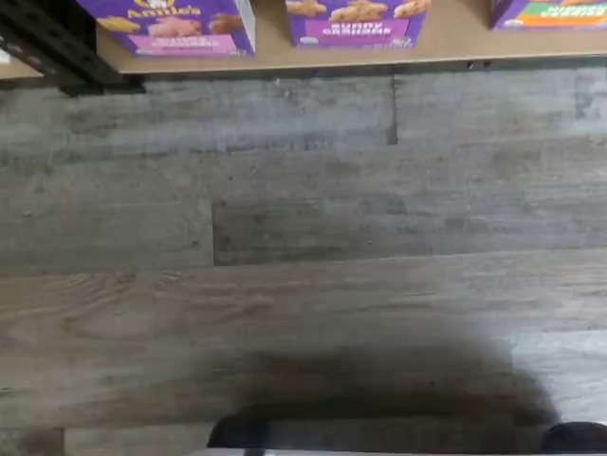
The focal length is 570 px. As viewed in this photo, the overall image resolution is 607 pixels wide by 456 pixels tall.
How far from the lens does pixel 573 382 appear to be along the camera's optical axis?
0.703 m

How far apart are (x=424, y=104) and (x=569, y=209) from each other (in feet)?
0.725

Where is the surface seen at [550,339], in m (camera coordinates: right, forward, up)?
(0.293, 0.706, -0.124)

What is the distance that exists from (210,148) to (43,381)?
1.194 ft

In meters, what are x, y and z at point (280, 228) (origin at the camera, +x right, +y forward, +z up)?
(-0.040, 0.726, 0.013)

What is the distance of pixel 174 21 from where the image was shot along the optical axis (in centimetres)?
54.6

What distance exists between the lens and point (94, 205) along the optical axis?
739 mm

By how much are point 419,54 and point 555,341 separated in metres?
0.382

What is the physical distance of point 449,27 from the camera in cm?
65.8

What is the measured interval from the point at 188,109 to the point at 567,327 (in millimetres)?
547

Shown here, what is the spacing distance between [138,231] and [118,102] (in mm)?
169

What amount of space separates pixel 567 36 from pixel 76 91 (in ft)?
1.961

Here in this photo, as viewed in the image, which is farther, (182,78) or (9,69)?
(182,78)

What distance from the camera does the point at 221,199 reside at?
28.79 inches

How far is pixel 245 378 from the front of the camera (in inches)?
28.42

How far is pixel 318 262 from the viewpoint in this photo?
722 mm

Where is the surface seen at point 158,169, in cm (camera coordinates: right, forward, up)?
(-19.7, 73.7, 8.8)

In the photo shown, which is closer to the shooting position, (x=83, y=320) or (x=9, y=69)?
(x=9, y=69)

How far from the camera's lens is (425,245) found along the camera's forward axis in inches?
28.22

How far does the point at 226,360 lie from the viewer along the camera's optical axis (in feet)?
2.375
